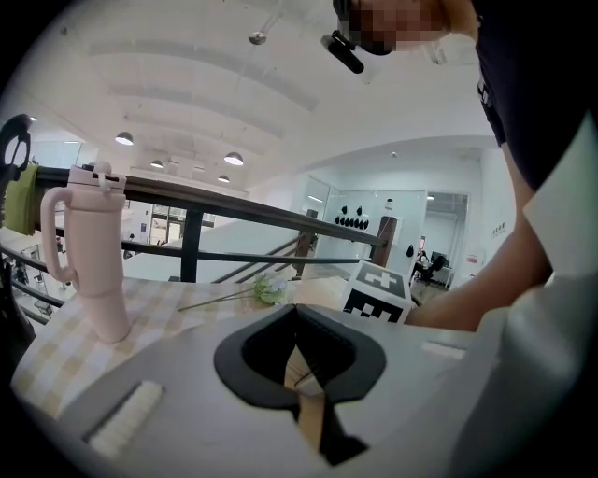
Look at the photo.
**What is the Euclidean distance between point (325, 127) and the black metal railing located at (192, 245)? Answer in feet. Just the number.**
10.2

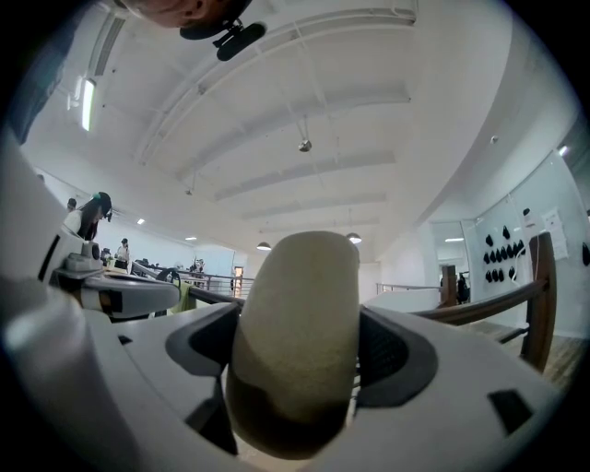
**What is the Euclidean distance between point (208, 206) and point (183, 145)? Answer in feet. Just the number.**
8.8

